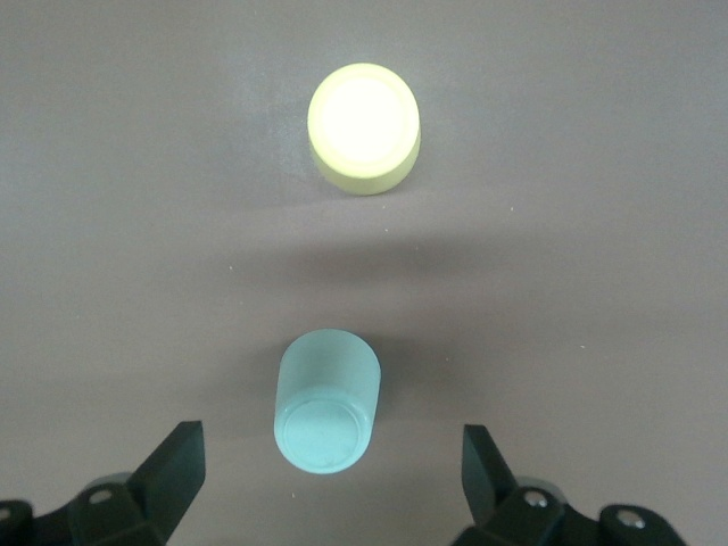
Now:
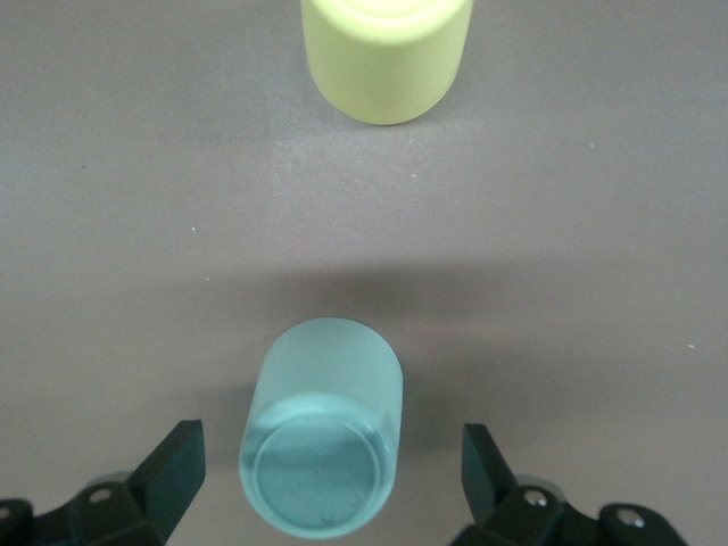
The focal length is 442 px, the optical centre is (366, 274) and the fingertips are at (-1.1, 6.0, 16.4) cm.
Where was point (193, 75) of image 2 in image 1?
[230, 161]
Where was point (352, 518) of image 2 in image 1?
[344, 461]
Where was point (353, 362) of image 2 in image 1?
[344, 363]
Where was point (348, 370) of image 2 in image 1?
[341, 369]
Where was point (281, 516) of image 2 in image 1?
[301, 461]
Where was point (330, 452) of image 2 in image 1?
[330, 422]
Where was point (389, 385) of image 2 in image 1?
[369, 377]
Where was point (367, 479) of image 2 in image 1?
[354, 437]
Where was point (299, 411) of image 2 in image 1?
[310, 397]
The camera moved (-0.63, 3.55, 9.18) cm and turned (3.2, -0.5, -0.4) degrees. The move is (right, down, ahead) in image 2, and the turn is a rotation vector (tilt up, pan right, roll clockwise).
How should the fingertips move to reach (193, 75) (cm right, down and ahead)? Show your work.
In image 1: (230, 161)
Lens distortion: small
Without the rotation = (230, 161) rotated by (-3.2, 0.5, 0.4) degrees = (237, 186)
Shift in y = 186 − 75 = 111 px
Pixels from centre = 186 − 274 = -88 px
Depth = (focal length × move down − pixels from centre × move ahead) ÷ shift = (442 × 3.55 − (-88) × 9.18) ÷ 111 = (1569.1 − (-807.84)) ÷ 111 = 2376.94 ÷ 111 = 21.4 cm
Right of the camera ≈ -8.5 cm
Down from the camera ≈ -9.8 cm
From the fingertips = (right, down, depth) − fingertips = (-8.5, -9.8, 21.4) − (-1.1, 6.0, 16.4) = (-7.4, -15.8, 5.0) cm
Would closing now pinch that exact spot? no
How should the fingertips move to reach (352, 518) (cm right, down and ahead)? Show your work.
In image 1: (344, 461)
Lens distortion: small
Without the rotation = (344, 461) rotated by (-3.2, 0.5, 0.4) degrees = (346, 491)
Shift in y = 491 − 518 = -27 px
Pixels from centre = 491 − 274 = 217 px
Depth = (focal length × move down − pixels from centre × move ahead) ÷ shift = (442 × 3.55 − 217 × 9.18) ÷ (-27) = (1569.1 − 1992.06) ÷ (-27) = -422.96 ÷ (-27) = 15.7 cm
Right of the camera = (x − centre x) × depth ÷ focal length = (352 − 366) × 15.7 ÷ 442 = -0.5 cm
Down from the camera = (y − centre y) × depth ÷ focal length = (518 − 274) × 15.7 ÷ 442 = 8.7 cm
From the fingertips = (right, down, depth) − fingertips = (-0.5, 8.7, 15.7) − (-1.1, 6.0, 16.4) = (0.6, 2.7, -0.7) cm
Would closing now pinch that exact spot? no
